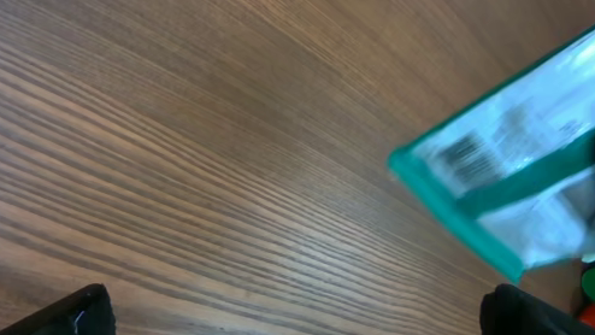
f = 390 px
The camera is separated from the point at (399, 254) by 44.7 centimetres.
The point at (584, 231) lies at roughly 23.8 centimetres from the camera.
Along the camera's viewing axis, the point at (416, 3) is 43.1 centimetres out.
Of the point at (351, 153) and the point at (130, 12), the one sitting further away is the point at (351, 153).
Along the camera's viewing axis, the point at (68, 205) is 27.0 centimetres out.
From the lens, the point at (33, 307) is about 26.4 centimetres away.
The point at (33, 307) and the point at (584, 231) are 36.2 centimetres apart.
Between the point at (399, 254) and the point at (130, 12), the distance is 35.8 centimetres.
